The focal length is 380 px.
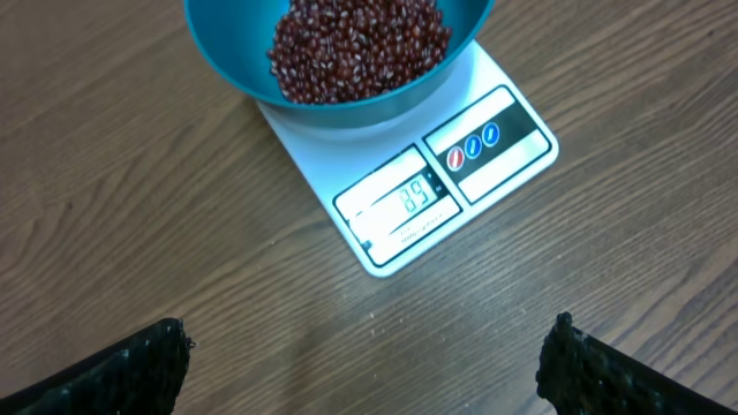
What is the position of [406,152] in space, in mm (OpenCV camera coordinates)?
(24, -37, 250)

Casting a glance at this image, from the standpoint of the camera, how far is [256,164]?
285mm

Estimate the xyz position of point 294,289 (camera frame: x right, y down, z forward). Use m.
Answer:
(-0.053, 0.057, 0.260)

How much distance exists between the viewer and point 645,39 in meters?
0.269

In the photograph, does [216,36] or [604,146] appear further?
[604,146]

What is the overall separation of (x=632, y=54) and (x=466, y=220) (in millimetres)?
176

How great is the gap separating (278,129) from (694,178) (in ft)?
0.921

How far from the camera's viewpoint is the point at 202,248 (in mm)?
275

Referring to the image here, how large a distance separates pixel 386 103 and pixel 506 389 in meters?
0.187

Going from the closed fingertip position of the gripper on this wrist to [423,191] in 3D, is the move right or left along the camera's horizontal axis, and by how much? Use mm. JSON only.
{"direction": "right", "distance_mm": 36}

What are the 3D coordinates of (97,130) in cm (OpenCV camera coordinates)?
(-22.8, -6.5, 31.0)

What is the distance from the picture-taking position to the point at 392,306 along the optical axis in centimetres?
25.0

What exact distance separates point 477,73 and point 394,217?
0.373 feet

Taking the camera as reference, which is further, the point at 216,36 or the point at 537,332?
the point at 537,332

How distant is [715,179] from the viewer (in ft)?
0.795

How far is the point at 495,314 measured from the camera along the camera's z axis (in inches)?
9.49

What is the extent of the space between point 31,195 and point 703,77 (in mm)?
518

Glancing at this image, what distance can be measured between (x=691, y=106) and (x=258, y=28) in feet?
0.982

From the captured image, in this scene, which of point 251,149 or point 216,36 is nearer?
point 216,36

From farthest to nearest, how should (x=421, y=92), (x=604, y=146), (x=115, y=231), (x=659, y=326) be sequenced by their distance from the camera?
(x=115, y=231) > (x=604, y=146) > (x=659, y=326) > (x=421, y=92)

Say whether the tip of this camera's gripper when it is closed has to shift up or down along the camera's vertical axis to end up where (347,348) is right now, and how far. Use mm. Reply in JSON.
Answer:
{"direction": "down", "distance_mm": 59}

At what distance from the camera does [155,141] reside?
0.301 meters

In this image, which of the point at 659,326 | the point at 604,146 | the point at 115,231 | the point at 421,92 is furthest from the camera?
the point at 115,231

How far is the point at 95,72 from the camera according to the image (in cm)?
32.4

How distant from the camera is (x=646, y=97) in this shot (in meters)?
0.259

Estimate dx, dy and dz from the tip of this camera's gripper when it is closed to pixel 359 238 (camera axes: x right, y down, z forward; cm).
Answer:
(-0.6, -1.4, 15.0)

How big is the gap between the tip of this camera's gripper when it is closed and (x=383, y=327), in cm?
15.9
